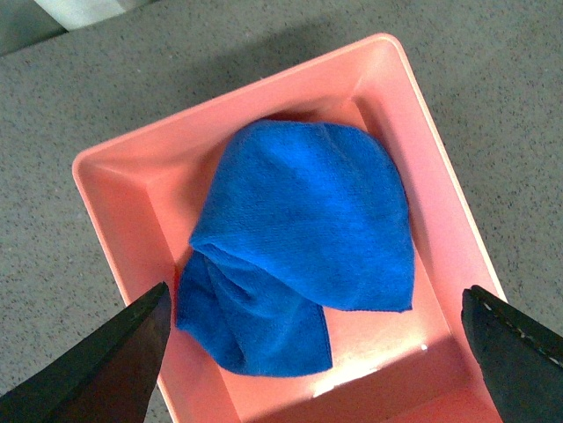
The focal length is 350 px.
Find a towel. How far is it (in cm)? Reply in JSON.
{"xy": [303, 251], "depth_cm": 27.7}
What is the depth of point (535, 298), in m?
0.330
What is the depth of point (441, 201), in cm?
25.9
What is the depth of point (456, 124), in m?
0.341
